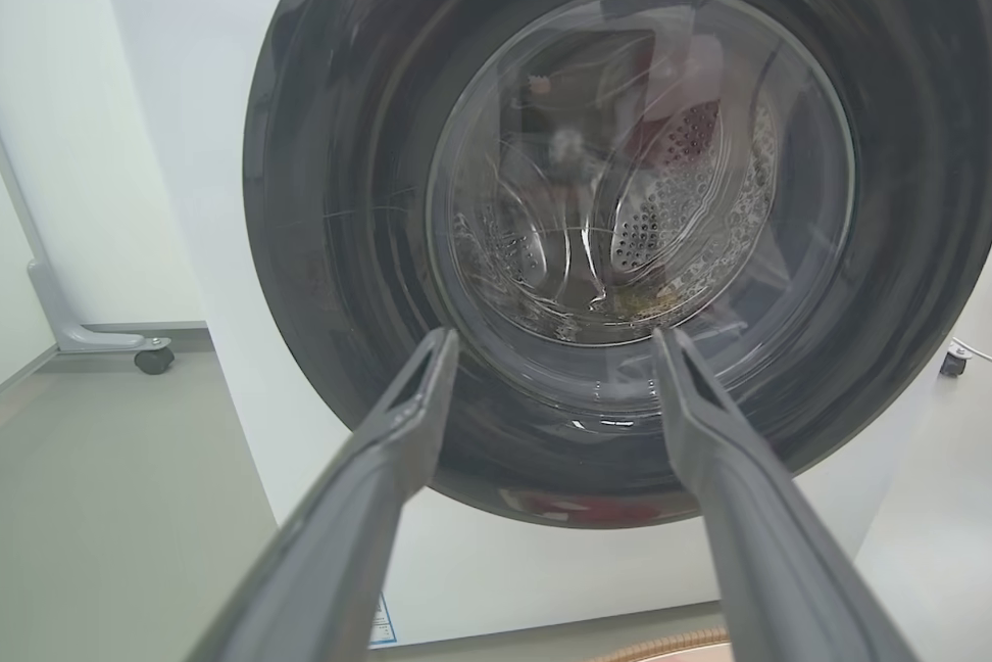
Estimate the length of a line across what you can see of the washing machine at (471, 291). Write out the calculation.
Physical span ≈ 55.7 cm
Edge pixels: (202, 291), (970, 291)
Span in the image = 970 − 202 = 768 px
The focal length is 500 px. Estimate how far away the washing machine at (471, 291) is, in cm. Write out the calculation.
Depth = focal length × physical span / span in the image = 500 × 55.7 / 768 = 36.3 cm
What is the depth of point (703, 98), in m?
0.33
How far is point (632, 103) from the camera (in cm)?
32.2
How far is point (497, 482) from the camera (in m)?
0.40
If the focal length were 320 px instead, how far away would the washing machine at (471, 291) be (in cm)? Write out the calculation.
Depth = focal length × physical span / span in the image = 320 × 55.7 / 768 = 23.2 cm
